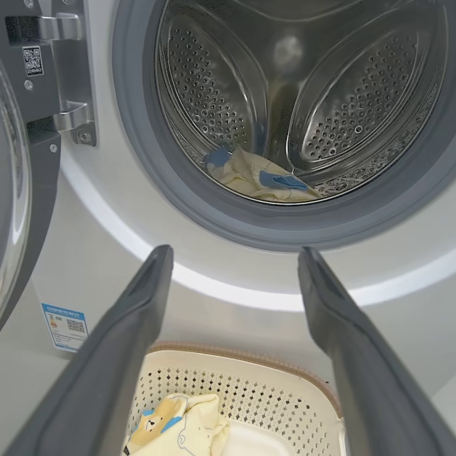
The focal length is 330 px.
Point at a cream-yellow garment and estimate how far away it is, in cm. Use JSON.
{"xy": [183, 430], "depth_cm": 41.1}
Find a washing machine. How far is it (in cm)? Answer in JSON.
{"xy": [401, 122], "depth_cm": 31.8}
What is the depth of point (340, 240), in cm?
35.4
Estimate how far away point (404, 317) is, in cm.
39.0
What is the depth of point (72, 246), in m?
0.362
